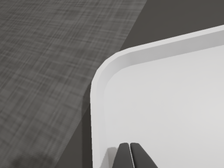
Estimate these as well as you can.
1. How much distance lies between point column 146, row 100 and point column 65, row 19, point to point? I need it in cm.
The distance separating point column 146, row 100 and point column 65, row 19 is roughly 20.6 centimetres.
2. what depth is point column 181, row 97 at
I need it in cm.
The z-distance from the camera to point column 181, row 97 is 12.5 centimetres.
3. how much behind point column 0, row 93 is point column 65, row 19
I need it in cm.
Relative to point column 0, row 93, point column 65, row 19 is further back by 4.1 centimetres.
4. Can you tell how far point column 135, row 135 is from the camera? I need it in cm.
In this image, the depth of point column 135, row 135 is roughly 12.0 centimetres.
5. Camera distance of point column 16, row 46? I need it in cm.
Relative to the camera, point column 16, row 46 sits at a depth of 22.9 centimetres.
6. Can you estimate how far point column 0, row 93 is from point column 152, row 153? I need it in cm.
Measured point to point, point column 152, row 153 and point column 0, row 93 are 22.2 centimetres apart.
